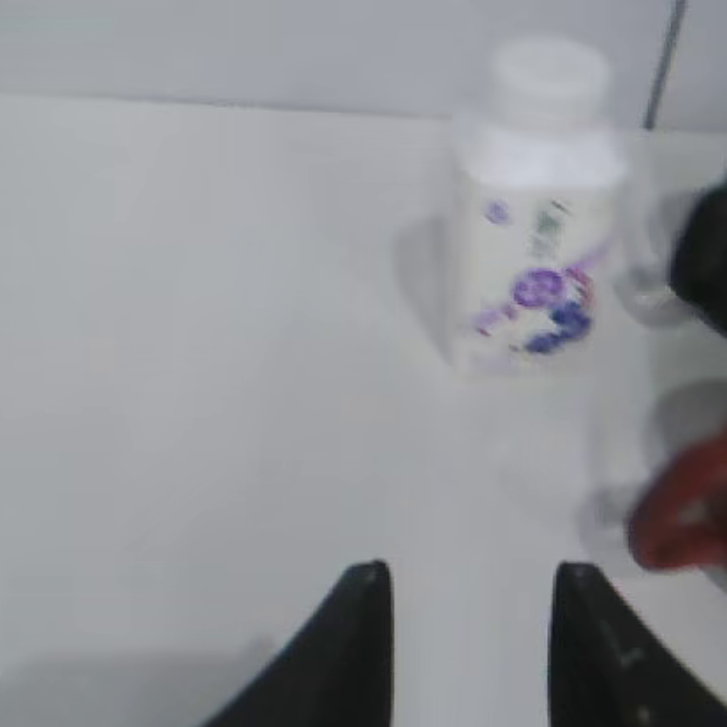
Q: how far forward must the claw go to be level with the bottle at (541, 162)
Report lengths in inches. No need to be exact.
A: Roughly 8 inches.
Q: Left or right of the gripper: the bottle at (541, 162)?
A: Right, no doubt.
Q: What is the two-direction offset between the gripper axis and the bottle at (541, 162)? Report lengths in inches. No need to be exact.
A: Shift 1 inch to the right and 2 inches up.
